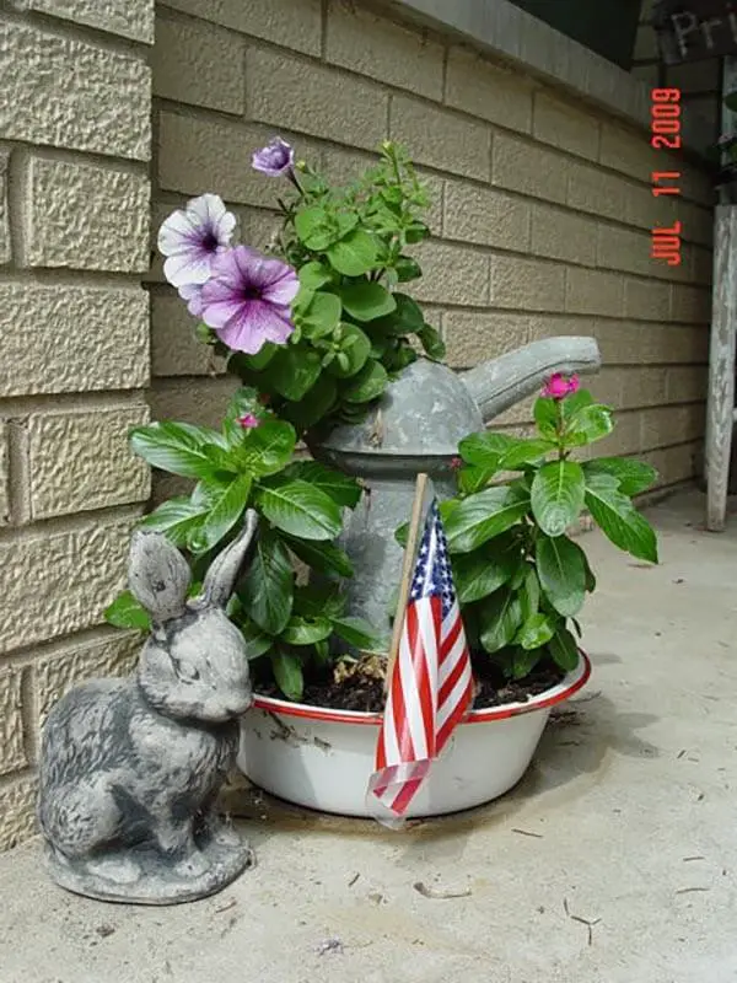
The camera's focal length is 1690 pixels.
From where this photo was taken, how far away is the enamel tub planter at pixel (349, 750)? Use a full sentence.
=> From the viewpoint of this photo, the enamel tub planter at pixel (349, 750) is 1.50m away.
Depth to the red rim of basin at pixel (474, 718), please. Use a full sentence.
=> Looking through the camera, the red rim of basin at pixel (474, 718) is about 1.49m away.
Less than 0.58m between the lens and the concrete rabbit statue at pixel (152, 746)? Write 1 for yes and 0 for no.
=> 0
